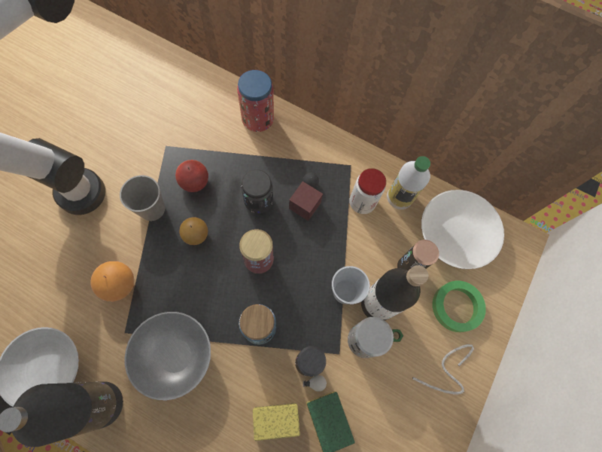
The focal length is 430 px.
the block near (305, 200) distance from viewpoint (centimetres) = 97.3
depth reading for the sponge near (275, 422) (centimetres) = 83.9
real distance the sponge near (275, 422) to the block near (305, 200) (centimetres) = 46.0
